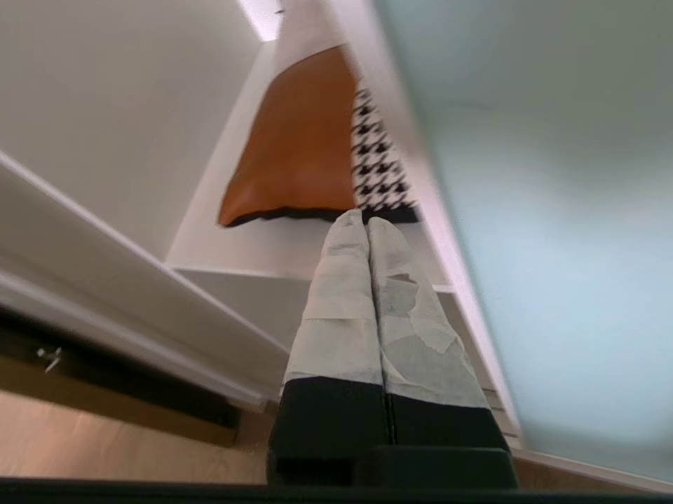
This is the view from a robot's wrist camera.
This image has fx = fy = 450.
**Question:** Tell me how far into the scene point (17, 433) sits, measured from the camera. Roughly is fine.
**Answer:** 159 cm.

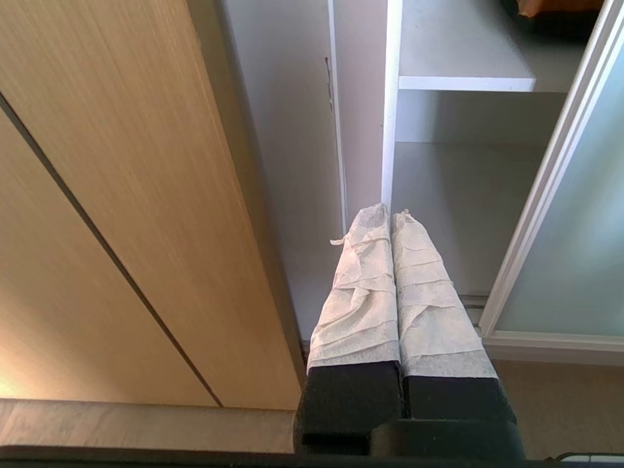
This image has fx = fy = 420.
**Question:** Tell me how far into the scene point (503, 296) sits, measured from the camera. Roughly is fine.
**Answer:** 65 cm.

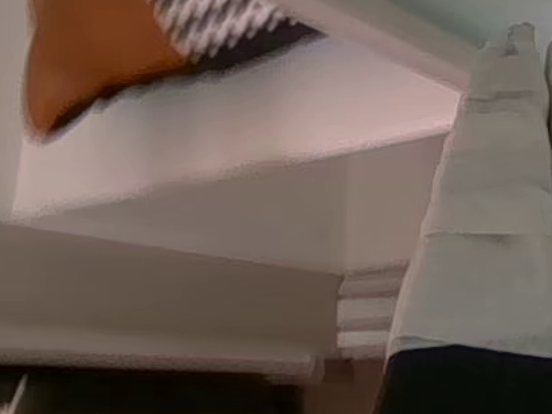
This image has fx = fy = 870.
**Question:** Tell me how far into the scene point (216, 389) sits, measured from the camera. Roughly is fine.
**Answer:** 128 cm.

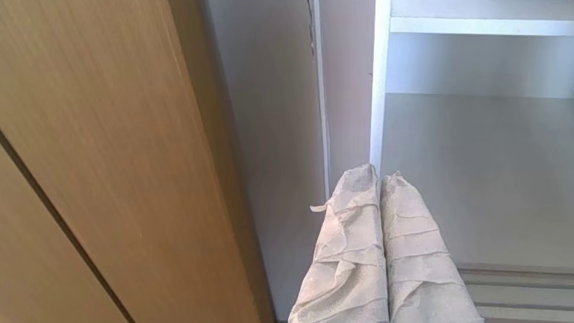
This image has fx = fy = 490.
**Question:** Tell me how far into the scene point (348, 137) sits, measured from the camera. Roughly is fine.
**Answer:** 46 cm.

